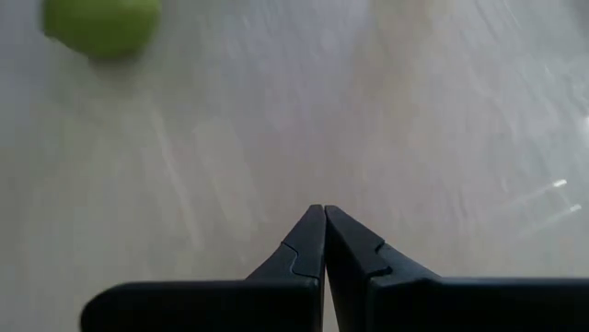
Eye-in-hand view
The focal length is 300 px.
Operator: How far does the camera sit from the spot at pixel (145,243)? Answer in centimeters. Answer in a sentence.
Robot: Looking through the camera, the spot at pixel (145,243) is about 16.6 cm away.
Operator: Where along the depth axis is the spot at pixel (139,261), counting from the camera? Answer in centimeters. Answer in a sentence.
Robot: In camera coordinates, the spot at pixel (139,261) has a depth of 16.3 cm.
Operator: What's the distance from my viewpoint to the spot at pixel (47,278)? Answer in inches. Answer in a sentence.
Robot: From the viewpoint of this photo, the spot at pixel (47,278) is 6.2 in away.
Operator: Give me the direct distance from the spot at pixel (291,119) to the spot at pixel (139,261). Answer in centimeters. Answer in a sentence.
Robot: As the crow flies, the spot at pixel (291,119) to the spot at pixel (139,261) is 12.0 cm.
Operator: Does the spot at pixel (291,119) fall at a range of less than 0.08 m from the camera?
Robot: Nope
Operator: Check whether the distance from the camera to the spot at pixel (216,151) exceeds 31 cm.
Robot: Nope
